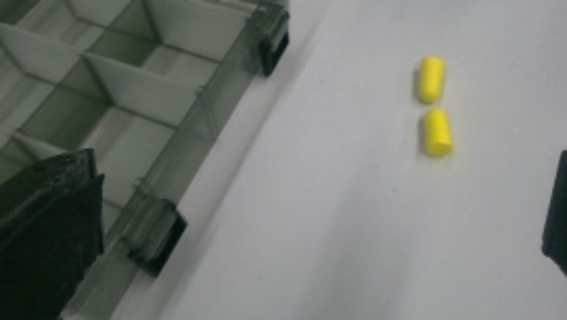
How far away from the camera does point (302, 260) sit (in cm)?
20.4

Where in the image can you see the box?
(49,74)

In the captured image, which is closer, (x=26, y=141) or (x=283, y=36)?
(x=26, y=141)

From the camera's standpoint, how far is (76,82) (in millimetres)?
211

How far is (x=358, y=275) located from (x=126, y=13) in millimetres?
170

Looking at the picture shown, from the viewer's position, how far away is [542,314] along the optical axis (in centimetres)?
19.0

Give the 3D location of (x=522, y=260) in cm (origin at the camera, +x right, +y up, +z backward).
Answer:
(10.5, -4.4, -20.1)

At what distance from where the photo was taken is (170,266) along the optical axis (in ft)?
0.668

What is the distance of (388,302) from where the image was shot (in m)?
0.194

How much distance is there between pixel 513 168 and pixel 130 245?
17.9 cm

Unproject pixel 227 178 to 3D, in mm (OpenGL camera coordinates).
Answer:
(-28, -9, -224)

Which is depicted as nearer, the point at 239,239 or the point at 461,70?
the point at 239,239

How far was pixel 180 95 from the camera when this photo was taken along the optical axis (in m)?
0.205

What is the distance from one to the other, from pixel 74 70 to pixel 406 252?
0.565 ft

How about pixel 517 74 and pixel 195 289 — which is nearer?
pixel 195 289

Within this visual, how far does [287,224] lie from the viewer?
21.2cm

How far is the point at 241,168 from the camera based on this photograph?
8.91 inches

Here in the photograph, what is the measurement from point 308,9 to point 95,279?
0.643 feet
